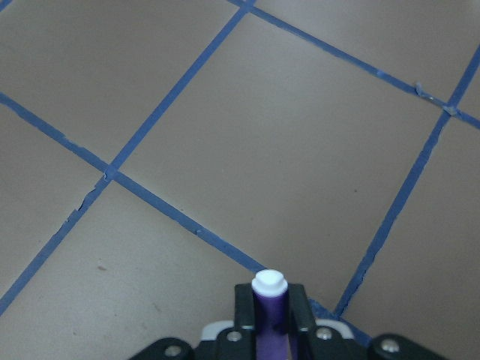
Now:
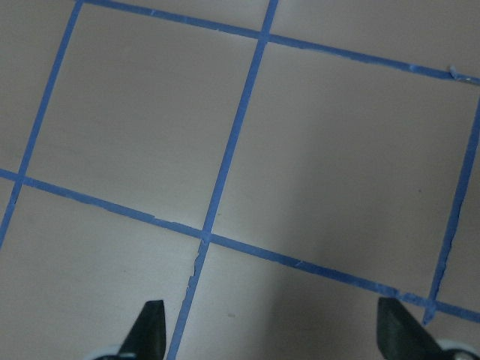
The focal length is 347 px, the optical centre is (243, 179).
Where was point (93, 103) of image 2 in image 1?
[57, 15]
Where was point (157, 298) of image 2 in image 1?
[24, 225]
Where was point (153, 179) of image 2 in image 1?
[81, 99]
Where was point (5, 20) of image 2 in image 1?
out of view
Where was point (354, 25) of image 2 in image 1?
[333, 22]
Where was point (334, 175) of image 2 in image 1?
[270, 149]
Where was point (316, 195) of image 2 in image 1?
[245, 164]
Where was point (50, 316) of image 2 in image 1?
out of view
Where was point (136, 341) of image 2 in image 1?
on the gripper
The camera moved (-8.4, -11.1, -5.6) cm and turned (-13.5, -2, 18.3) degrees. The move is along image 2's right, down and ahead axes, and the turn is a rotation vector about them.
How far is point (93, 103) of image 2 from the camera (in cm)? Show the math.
In image 1: (57, 15)
Lens distortion: small
With the camera's turn undone = (57, 15) rotated by (13.5, 2, -18.3) degrees = (-11, -15)
Parallax in y = -15 - 103 = -118 px
Pixels from centre = -15 - 179 = -194 px
Depth = (focal length × move down - pixels from centre × move ahead) / parallax = (347 × (-11.1) - (-194) × (-5.6)) / (-118) = (-3851.7 - 1086.4) / (-118) = -4938.1 / (-118) = 41.8 cm
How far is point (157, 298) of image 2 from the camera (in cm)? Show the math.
In image 1: (24, 225)
Lens distortion: small
With the camera's turn undone = (24, 225) rotated by (13.5, 2, -18.3) degrees = (57, 206)
Parallax in x = 57 - 157 = -100 px
Pixels from centre = 57 - 243 = -186 px
Depth = (focal length × move right - pixels from centre × move ahead) / parallax = (347 × (-8.4) - (-186) × (-5.6)) / (-100) = (-2914.8 - 1041.6) / (-100) = -3956.4 / (-100) = 39.6 cm
